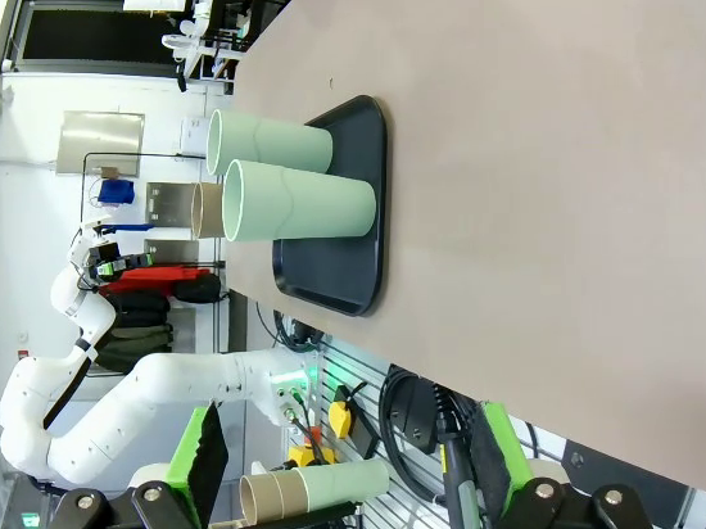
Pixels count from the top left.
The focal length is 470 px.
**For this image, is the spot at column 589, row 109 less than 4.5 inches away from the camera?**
No.

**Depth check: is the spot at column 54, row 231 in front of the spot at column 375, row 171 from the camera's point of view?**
No.

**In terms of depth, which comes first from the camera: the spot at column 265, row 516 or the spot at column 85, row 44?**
It's the spot at column 265, row 516.

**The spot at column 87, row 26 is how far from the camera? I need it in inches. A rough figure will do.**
That's 137 inches.

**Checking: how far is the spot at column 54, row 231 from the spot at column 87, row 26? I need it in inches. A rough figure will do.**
It comes to 78 inches.

